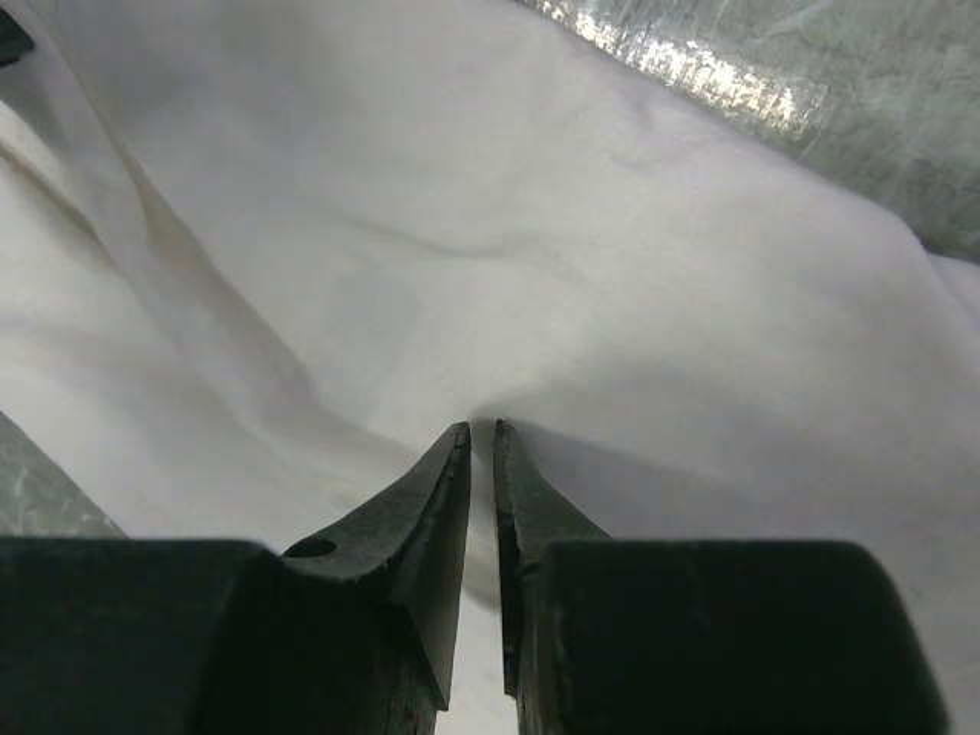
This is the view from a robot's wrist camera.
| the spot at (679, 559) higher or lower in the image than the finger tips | lower |
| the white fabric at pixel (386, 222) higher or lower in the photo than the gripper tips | higher |
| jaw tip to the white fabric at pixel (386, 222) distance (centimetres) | 6 |
